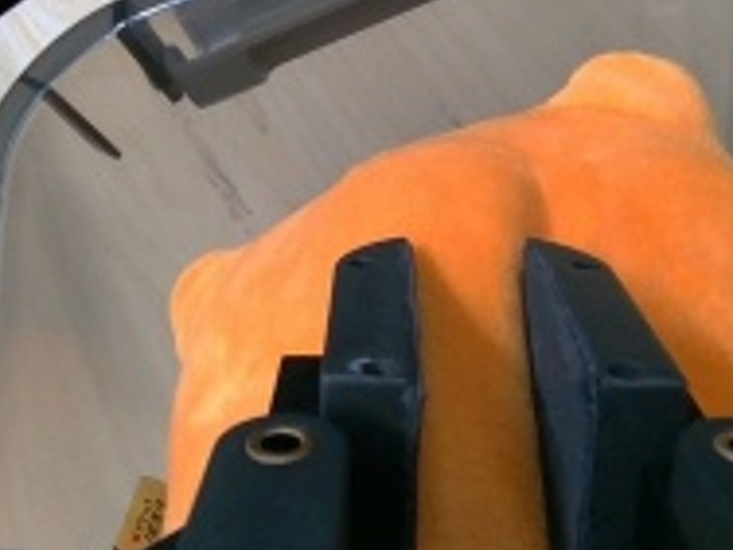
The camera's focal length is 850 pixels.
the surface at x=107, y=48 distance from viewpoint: 17.2cm
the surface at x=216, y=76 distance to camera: 18.3cm
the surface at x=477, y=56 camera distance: 19.2cm
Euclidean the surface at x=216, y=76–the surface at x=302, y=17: 2.3cm
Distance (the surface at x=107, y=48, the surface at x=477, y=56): 8.1cm
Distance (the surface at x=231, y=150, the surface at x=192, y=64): 2.5cm
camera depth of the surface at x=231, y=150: 19.8cm
